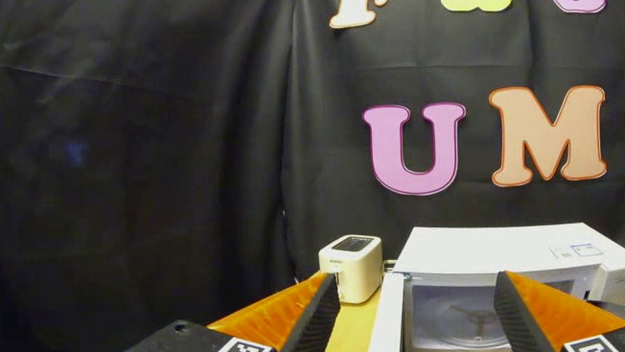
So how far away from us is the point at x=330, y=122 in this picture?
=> About 963 mm.
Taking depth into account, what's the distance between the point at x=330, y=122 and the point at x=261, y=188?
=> About 331 mm.
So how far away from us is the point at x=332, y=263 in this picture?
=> About 679 mm.
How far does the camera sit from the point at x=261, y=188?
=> About 1006 mm.
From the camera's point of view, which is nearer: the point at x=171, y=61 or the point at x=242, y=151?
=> The point at x=171, y=61.
